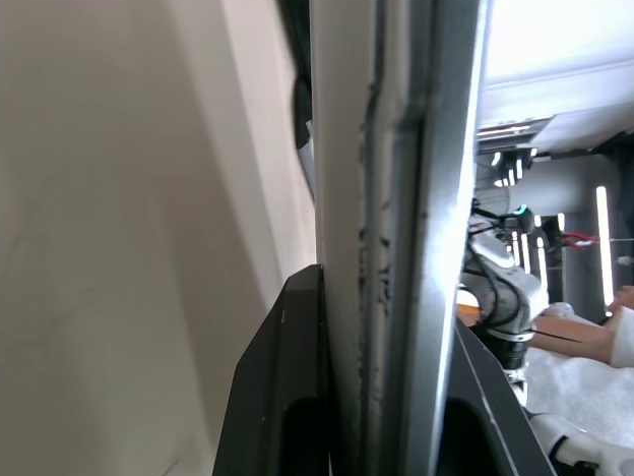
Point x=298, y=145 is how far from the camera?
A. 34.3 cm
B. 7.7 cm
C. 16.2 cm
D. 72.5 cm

A. 34.3 cm

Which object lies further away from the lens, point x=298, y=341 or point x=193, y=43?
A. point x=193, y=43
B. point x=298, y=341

A. point x=193, y=43

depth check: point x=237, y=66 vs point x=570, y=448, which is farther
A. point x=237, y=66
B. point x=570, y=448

B. point x=570, y=448

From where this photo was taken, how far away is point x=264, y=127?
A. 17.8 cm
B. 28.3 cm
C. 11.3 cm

B. 28.3 cm

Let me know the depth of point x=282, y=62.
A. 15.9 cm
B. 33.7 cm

B. 33.7 cm

